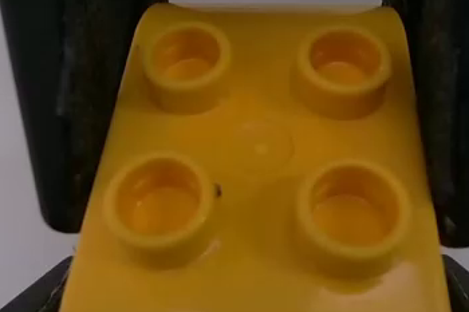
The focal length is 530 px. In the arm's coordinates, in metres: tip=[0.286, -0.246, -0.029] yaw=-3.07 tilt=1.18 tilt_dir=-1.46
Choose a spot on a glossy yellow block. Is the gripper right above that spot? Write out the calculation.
Glossy yellow block: pixel (253, 287)
Where the gripper would land: (247, 288)
Error right in the image ≈ 0.005 m
Error up in the image ≈ -0.015 m
Image right, in the arm's axes = (cos(yaw), sin(yaw)) = (cos(-3.07), sin(-3.07)) = (-0.997, -0.072)
Image up, in the arm's axes = (-sin(yaw), cos(yaw)) = (0.072, -0.997)
Move = error right × image right + error up × image up = 0.005 × (-0.997, -0.072) + (-0.015) × (0.072, -0.997) = (-0.006, 0.015) m
Target = tip + move = (0.286, -0.246) + (-0.006, 0.015) = (0.280, -0.231) m
Distance to move = √((-0.006)² + 0.015²) = 0.016 m
Lined up (within 0.02 m)? 0.016 < 0.02, so yes
